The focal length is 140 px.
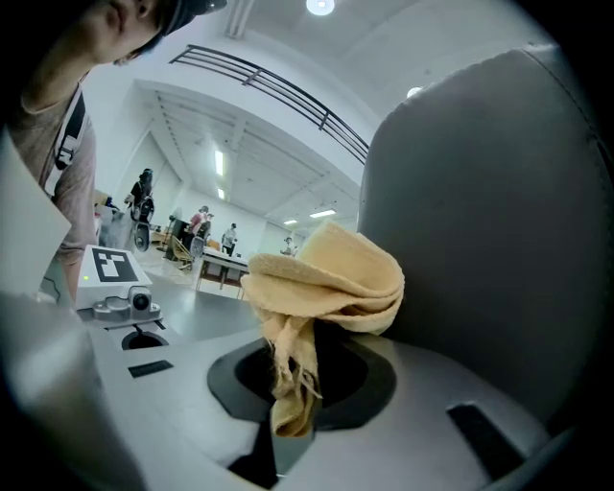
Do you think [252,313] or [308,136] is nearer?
[252,313]

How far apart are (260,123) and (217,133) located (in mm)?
1382

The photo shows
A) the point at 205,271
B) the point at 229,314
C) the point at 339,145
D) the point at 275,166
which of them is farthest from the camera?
the point at 275,166

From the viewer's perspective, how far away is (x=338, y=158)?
2.254 m

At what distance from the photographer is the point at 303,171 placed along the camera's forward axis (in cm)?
296.4

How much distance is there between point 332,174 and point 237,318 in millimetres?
2827

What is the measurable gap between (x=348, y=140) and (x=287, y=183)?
6.091ft

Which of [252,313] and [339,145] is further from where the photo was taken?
[339,145]

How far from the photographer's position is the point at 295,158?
262.9 centimetres

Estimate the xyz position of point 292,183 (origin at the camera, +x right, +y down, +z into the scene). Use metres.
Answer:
(-0.412, -1.758, 3.590)

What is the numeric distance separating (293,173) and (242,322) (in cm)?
316.2

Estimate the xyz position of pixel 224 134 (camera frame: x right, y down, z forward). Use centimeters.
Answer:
(-165.2, -231.6, 220.6)

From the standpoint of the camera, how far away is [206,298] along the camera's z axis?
4.312 feet

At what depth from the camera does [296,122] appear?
6.008 ft

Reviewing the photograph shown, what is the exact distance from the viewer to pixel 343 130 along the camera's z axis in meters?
2.503

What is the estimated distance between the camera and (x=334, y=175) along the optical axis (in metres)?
2.622

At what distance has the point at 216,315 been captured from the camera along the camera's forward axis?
108.9 centimetres

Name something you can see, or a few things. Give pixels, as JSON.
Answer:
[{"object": "cloth", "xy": [321, 289]}]
